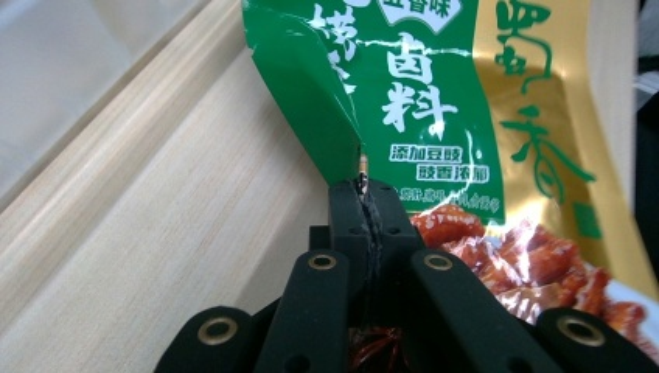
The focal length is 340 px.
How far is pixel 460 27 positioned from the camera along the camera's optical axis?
5.43 inches

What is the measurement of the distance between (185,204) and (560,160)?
0.138 m

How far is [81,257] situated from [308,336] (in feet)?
0.329

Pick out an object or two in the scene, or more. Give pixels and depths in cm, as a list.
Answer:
- pouch (434, 109): 11.9 cm

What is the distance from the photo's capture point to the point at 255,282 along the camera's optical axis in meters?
0.115

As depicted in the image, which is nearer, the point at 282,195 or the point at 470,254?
the point at 470,254

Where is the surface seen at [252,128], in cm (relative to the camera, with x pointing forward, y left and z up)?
(14.0, 3.2, 2.4)

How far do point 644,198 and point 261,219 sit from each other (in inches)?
9.95

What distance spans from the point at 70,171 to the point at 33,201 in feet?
0.049

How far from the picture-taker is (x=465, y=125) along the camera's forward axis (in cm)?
11.8

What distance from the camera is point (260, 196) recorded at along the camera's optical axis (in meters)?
0.128

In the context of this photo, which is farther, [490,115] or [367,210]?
[490,115]

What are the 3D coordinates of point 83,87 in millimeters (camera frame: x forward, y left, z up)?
(120, 89, 36)

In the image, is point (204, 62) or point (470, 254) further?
point (204, 62)

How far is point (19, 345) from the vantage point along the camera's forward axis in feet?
0.329

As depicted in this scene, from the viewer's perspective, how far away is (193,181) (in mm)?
127

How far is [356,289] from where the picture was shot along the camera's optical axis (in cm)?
7.8

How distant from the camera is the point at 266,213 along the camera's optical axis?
125mm
